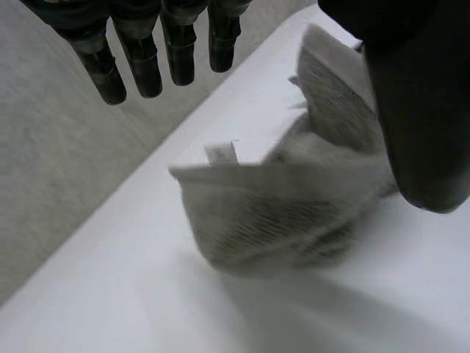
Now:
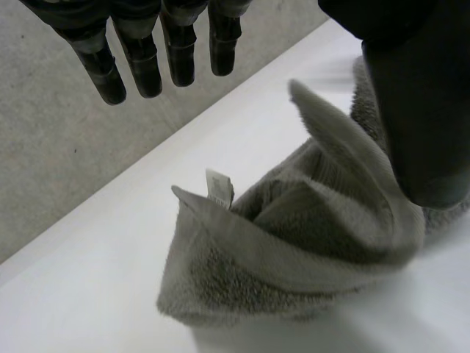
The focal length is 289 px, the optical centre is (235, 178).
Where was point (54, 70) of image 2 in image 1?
[22, 106]
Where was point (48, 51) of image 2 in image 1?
[13, 88]
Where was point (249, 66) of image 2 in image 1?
[211, 80]
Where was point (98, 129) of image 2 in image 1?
[75, 160]
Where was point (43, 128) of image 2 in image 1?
[17, 167]
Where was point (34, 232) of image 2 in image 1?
[19, 279]
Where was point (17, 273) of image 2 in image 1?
[11, 324]
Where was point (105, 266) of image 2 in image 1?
[120, 282]
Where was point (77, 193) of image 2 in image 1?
[62, 230]
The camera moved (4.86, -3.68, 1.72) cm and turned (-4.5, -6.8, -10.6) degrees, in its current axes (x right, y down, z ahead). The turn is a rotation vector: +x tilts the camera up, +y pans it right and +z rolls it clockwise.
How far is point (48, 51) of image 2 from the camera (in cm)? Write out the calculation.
In image 1: (13, 88)
Lens distortion: small
Corrected for the turn = (13, 88) rotated by (4.5, 6.8, 10.6) degrees = (78, 35)
Shift in x = 78 - 48 = 30 px
Pixels from centre = 78 - 235 = -157 px
Depth = (focal length · move right - pixels from centre · move ahead) / shift = (289 · 4.86 - (-157) · 1.72) / 30 = (1404.54 - (-270.04)) / 30 = 1674.58 / 30 = 55.8 cm
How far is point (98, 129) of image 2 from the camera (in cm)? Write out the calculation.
In image 1: (75, 160)
Lens distortion: small
Corrected for the turn = (75, 160) rotated by (4.5, 6.8, 10.6) degrees = (123, 114)
Shift in x = 123 - 98 = 25 px
Pixels from centre = 123 - 235 = -112 px
Depth = (focal length · move right - pixels from centre · move ahead) / shift = (289 · 4.86 - (-112) · 1.72) / 25 = (1404.54 - (-192.64)) / 25 = 1597.18 / 25 = 63.9 cm
